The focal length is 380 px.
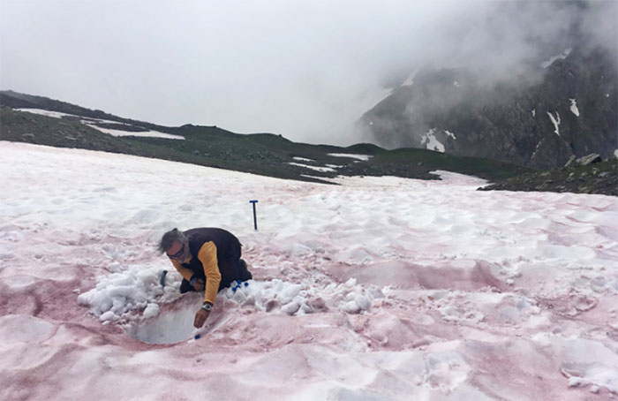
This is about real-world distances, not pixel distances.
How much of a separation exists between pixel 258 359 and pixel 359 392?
1.04 m

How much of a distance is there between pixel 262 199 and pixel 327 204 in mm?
2415

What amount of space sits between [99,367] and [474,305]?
14.1 feet

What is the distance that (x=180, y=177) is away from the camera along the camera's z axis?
55.2ft

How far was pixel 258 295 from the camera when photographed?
4.87 m

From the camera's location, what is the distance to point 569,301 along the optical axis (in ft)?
16.6

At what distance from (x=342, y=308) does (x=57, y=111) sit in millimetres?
77193

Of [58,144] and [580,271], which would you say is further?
[58,144]

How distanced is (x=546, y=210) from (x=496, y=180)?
1543 inches

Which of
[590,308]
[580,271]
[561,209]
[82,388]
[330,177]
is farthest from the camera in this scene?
[330,177]

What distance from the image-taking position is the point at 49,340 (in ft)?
12.4

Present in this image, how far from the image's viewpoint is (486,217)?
9.54 metres

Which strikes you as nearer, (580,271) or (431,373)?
(431,373)

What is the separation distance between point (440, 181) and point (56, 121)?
37.7m

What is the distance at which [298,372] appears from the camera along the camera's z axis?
10.7 ft

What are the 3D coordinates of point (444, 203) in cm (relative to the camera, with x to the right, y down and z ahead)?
(420, 10, 1179)

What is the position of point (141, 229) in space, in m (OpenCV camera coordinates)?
(-3.67, 0.63, 8.33)

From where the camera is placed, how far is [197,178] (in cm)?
1680

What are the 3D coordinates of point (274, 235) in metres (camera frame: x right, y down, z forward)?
(-0.77, 0.77, 8.43)

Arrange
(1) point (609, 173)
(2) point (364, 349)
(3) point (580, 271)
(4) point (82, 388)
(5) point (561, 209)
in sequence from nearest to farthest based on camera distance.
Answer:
(4) point (82, 388) < (2) point (364, 349) < (3) point (580, 271) < (5) point (561, 209) < (1) point (609, 173)

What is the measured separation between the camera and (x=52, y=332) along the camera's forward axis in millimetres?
3918

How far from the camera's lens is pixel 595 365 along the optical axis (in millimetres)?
3566
